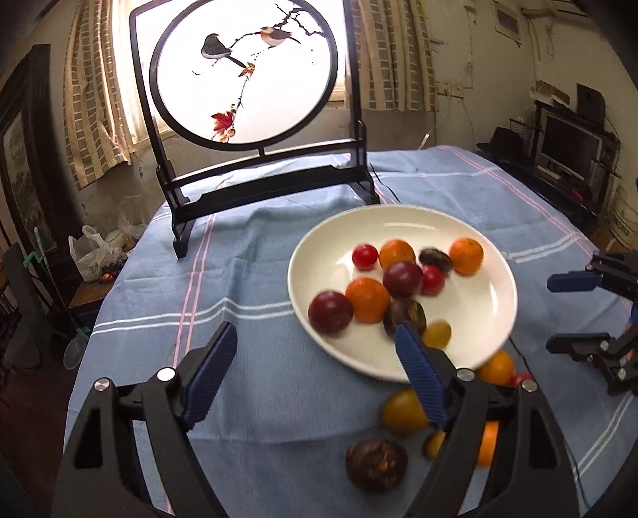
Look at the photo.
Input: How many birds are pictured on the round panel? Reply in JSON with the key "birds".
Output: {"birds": 2}
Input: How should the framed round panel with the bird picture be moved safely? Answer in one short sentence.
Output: Hold it by its dark frame and keep it upright, without pressing on the picture.
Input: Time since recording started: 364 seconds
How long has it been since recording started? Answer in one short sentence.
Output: It has been 364 seconds since recording started.
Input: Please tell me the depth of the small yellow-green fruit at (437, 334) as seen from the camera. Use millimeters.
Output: around 177 mm
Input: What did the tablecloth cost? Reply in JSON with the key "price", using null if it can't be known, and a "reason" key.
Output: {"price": null, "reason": "The photo doesn't show what the tablecloth cost."}
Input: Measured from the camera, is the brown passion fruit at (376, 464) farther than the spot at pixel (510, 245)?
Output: no
